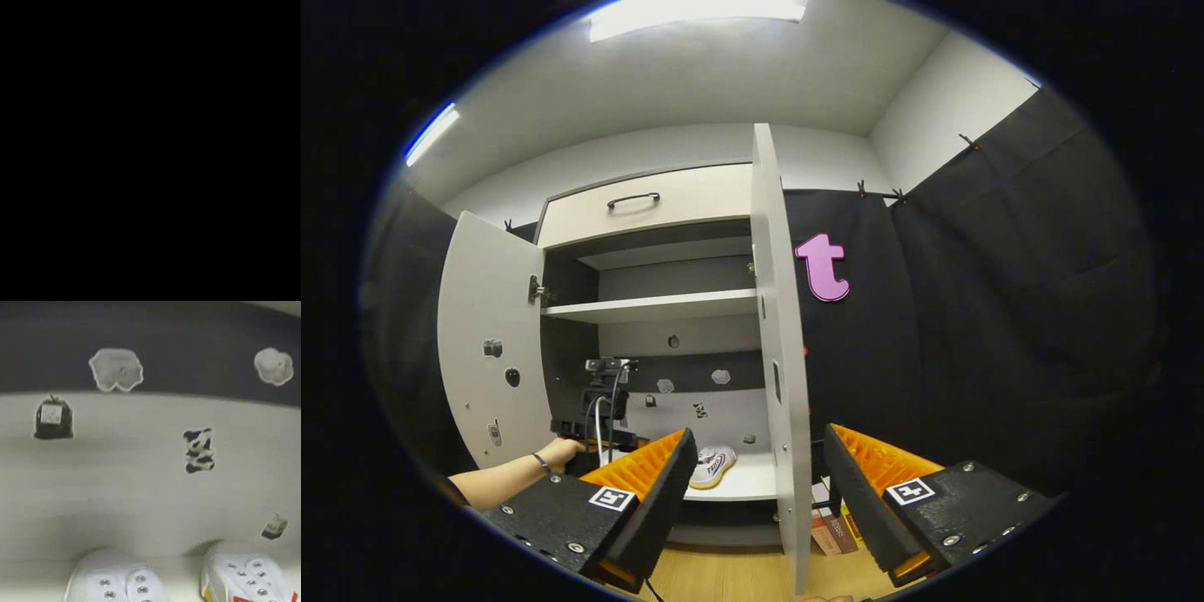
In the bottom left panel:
The surface at column 158, row 365 and the surface at column 67, row 469 sit about 14.4 cm from each other.
The additional distance from the camera to the surface at column 243, row 334, beyond the surface at column 36, row 304, is 5.7 cm.
Weighing the surface at column 296, row 304 against the surface at column 283, row 515 for camera distance, the nearer is the surface at column 296, row 304.
In the real scene, the surface at column 150, row 521 and the surface at column 36, row 304 are separated by 27.8 cm, point to point.
Measured in 3D, the distance from the surface at column 243, row 334 to the surface at column 296, row 304 is 9.3 cm.
From the viewpoint of this photo, the surface at column 158, row 365 is 28.9 cm away.
The surface at column 67, row 469 sits 30.0 cm from the camera.
Relative to the camera, the surface at column 150, row 521 sits at a depth of 34.5 cm.
